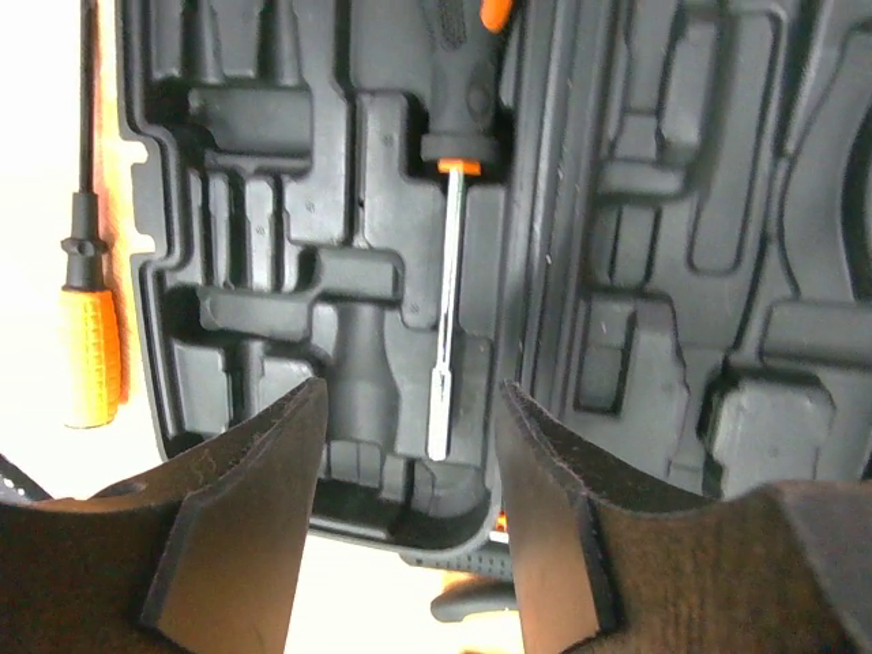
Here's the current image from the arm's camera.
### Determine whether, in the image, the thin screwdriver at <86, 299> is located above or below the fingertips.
Above

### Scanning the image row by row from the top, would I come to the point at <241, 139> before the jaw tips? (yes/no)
Yes

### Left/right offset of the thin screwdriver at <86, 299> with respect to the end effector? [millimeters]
149 mm left

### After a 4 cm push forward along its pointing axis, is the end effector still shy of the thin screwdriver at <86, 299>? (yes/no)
Yes

